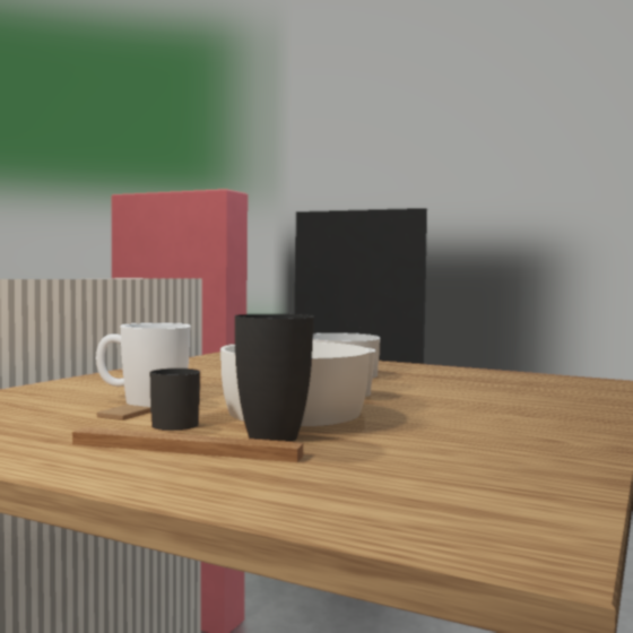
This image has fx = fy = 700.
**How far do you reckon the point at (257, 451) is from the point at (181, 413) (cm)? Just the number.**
14.0

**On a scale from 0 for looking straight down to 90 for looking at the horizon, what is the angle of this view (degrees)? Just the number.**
86

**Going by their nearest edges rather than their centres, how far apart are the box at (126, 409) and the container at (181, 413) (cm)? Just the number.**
4.0

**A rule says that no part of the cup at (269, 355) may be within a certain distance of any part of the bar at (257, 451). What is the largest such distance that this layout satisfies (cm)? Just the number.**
2.9

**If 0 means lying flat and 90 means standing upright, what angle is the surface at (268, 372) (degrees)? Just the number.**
86

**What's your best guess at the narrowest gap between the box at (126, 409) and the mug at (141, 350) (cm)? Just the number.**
2.2

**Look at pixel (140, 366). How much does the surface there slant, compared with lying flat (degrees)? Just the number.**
86

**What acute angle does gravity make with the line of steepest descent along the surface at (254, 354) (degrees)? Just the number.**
2

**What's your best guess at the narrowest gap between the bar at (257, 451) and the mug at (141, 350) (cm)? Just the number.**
16.8

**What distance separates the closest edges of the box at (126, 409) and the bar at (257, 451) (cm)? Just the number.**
8.7

